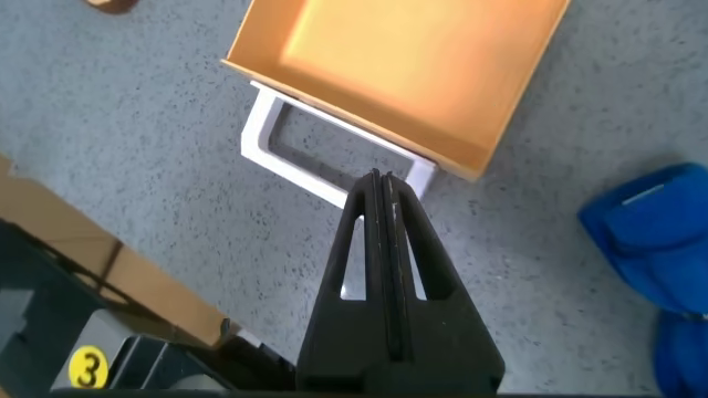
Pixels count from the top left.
| straight-line distance the surface at <257, 328> to the handle seen at <320, 166> | 0.150 m |
| farther target (the surface at <555, 159>, the handle seen at <320, 166>) | the handle seen at <320, 166> |
| Euclidean distance the surface at <68, 133> to the surface at <555, 159> | 0.463 m |
| d_depth(the surface at <68, 133>, the surface at <374, 59>) | 0.092 m |
